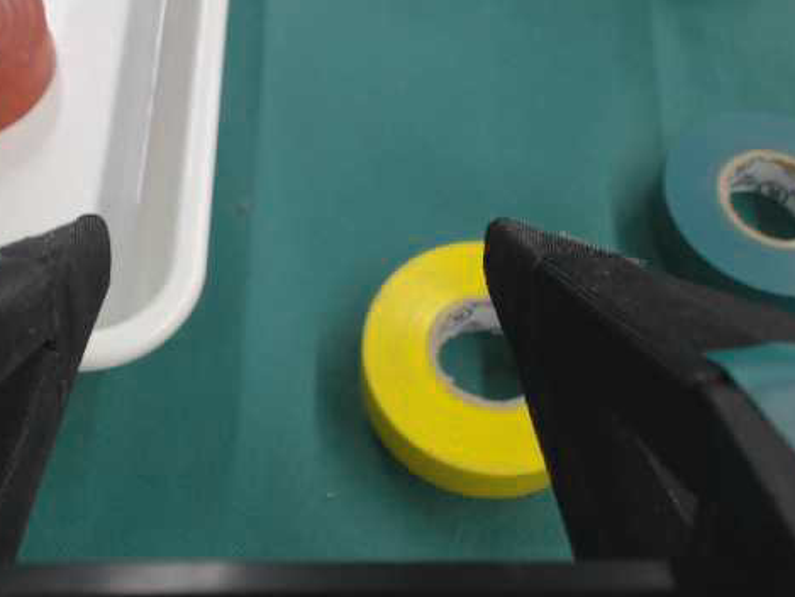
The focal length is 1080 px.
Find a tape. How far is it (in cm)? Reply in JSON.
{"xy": [472, 445], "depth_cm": 29.6}
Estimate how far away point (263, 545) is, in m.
0.30
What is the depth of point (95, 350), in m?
0.28
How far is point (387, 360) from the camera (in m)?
0.31
